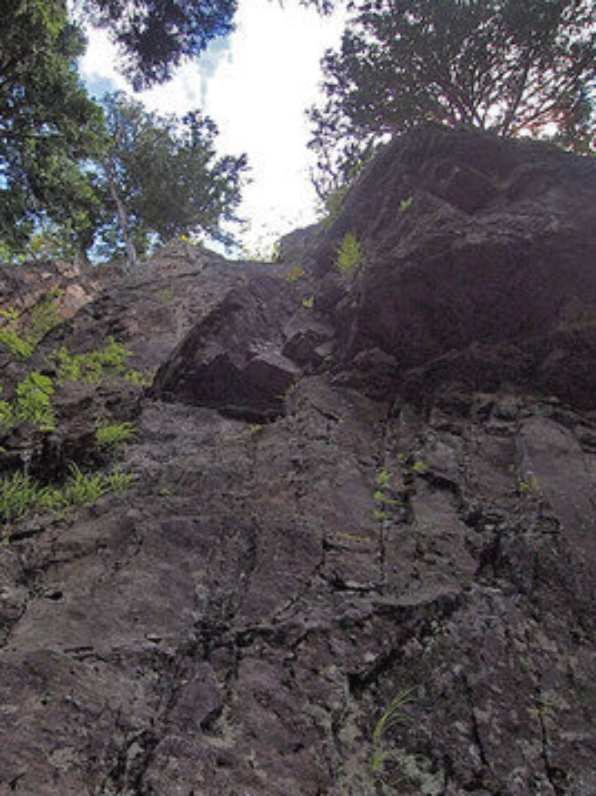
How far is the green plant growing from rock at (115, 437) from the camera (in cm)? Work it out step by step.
Edge pixels: (94, 437), (135, 434)
Physical size ≈ 38.6 cm
Size in the image = √((135 − 94)² + (437 − 434)²) = 41 px
Focal length ≈ 580 px
Depth = focal length × physical size ÷ size in the image = 580 × 38.6 ÷ 41 = 546.0 cm
